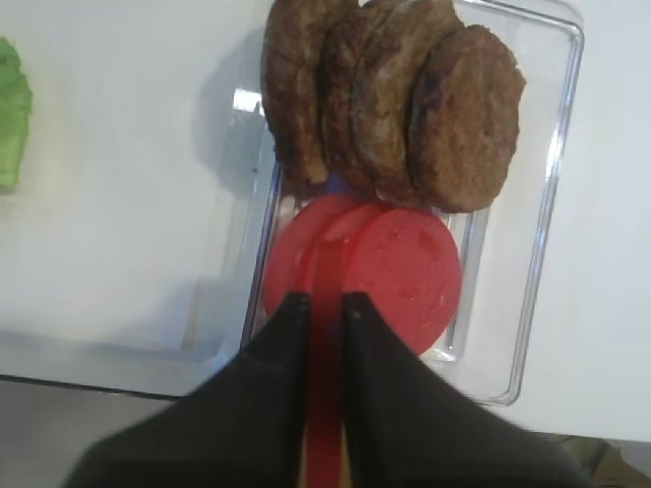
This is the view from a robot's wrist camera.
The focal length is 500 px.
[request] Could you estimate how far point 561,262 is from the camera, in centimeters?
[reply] 29.7
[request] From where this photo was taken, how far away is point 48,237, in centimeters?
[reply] 24.6
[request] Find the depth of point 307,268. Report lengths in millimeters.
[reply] 216
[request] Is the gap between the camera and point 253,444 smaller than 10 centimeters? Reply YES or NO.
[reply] YES
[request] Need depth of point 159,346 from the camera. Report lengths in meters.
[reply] 0.256
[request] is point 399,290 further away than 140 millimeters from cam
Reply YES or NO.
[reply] YES
